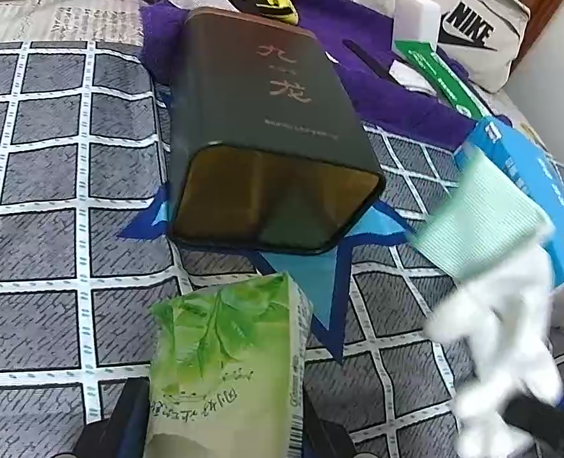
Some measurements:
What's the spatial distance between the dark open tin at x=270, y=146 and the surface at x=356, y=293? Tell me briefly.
They're about 8.9 cm apart.
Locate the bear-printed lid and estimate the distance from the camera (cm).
This image doesn't seem to have a bear-printed lid in it.
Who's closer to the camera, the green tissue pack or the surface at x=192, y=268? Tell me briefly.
That's the green tissue pack.
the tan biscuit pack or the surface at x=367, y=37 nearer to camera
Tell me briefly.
I don't see a tan biscuit pack.
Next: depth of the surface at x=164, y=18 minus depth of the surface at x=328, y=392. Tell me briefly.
I'd say 3.6 cm.
